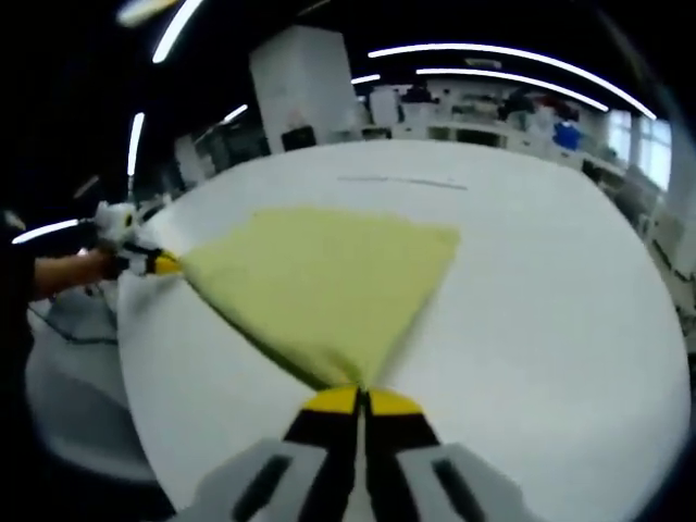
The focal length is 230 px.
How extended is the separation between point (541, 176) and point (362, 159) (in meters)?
0.540

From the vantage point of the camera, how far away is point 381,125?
81.71 inches

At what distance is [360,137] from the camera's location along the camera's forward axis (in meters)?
2.858

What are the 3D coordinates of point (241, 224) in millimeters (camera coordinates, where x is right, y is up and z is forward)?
(-226, 112, 395)

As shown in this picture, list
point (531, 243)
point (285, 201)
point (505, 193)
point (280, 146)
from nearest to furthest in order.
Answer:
point (531, 243) < point (505, 193) < point (285, 201) < point (280, 146)

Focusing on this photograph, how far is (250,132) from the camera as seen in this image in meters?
3.993

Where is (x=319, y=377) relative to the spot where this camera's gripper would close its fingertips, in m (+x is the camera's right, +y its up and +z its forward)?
(-0.036, -0.006, 0.008)

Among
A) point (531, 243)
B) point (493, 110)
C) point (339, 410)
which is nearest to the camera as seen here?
point (339, 410)

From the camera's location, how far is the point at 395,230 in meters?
0.244

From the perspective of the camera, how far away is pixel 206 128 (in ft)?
12.229

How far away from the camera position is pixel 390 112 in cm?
191.9

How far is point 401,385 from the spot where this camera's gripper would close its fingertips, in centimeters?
2.1

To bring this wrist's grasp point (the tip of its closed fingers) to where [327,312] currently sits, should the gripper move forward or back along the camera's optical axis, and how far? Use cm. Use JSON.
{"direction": "forward", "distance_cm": 3.6}

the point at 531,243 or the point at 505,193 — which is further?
the point at 505,193

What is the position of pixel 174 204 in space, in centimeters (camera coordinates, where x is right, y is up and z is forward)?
(-115.6, 48.7, 103.6)

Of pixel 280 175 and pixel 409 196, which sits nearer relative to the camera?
pixel 409 196

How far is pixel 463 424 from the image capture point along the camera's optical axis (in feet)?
0.346

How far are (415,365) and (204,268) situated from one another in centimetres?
30.1

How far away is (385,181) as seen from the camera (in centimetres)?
43.9

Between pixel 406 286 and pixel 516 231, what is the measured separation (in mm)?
193

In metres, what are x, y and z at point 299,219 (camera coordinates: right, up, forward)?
(-0.083, 0.090, 0.311)

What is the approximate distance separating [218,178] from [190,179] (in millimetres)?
4507

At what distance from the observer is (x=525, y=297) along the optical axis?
164 mm

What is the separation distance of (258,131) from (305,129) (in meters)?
2.786

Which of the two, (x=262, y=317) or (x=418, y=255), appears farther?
(x=418, y=255)

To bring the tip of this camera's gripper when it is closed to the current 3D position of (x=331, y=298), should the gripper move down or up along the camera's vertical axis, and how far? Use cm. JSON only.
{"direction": "up", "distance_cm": 4.3}

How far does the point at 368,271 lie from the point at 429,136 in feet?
7.712
